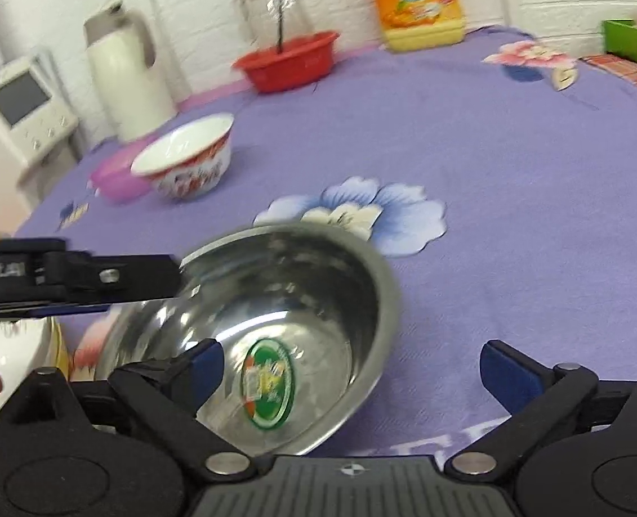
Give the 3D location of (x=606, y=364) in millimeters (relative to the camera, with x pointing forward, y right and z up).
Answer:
(141, 119, -46)

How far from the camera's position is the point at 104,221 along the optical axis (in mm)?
431

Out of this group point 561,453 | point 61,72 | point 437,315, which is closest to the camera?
point 561,453

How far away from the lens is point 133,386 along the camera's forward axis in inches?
3.15

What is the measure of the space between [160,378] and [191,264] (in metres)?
0.135

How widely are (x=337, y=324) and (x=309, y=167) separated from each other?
0.648ft

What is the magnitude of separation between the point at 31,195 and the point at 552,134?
87.7 centimetres

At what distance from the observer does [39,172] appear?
0.726 metres

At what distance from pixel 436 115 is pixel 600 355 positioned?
0.970 ft

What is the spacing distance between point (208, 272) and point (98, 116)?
0.801m

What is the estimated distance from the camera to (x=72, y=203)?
53.0 cm

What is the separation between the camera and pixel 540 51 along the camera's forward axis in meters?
0.469

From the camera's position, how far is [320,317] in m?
0.213

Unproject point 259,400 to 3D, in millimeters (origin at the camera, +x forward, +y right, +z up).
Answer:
(190, -29, -67)

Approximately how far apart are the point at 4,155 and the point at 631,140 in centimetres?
92.4

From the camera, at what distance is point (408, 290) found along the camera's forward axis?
0.706 feet

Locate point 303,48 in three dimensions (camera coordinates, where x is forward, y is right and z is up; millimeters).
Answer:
(558, -26, 304)

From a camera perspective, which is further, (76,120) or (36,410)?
(76,120)

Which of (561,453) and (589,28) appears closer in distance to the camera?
(561,453)

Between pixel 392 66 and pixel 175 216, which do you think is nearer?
pixel 175 216

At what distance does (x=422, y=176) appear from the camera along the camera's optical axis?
298 mm

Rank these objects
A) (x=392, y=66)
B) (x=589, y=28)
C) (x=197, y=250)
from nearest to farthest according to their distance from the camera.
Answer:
(x=197, y=250) → (x=392, y=66) → (x=589, y=28)

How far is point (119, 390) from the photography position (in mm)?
77
